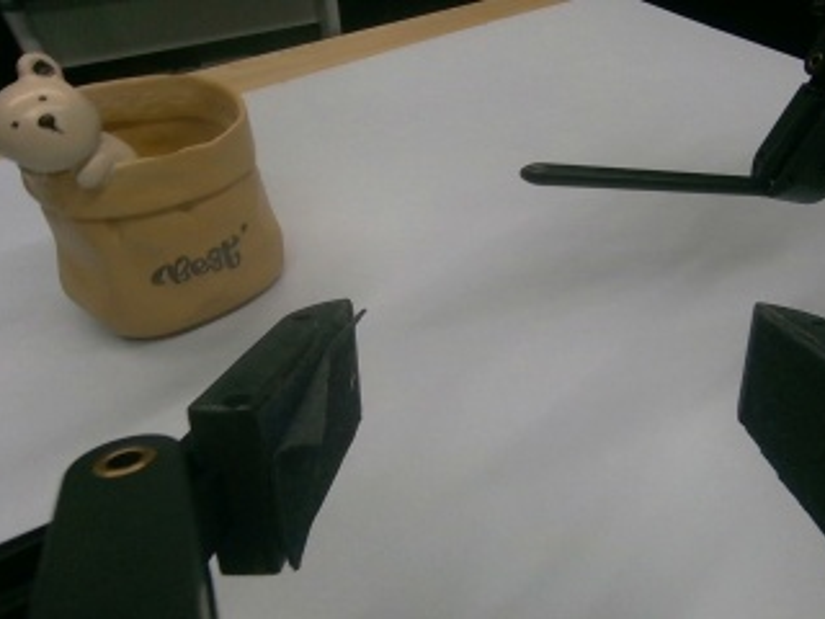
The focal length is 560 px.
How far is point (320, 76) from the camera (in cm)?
40.7
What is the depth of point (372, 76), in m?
0.414
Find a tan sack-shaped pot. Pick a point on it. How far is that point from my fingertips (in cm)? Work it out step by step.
Where the fingertips would meet: pixel (548, 342), depth ≈ 11.2 cm
Tan sack-shaped pot: pixel (168, 235), depth ≈ 19.9 cm
Ahead = object depth - fingertip depth = 19.9 - 11.2 = 8.7 cm
Right of the fingertips ≈ -12.8 cm
Down from the fingertips ≈ -3.3 cm
Distance = √(ahead² + right² + down²) = √(8.7² + (-12.8)² + (-3.3)²) = 15.8 cm
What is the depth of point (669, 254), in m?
0.292
